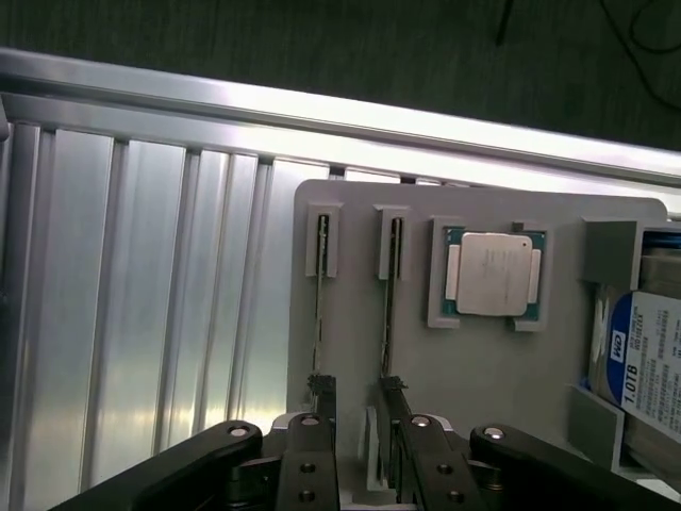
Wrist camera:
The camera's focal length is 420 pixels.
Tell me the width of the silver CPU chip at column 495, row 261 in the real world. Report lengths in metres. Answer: 0.038 metres
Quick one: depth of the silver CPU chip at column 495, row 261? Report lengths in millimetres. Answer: 216 millimetres
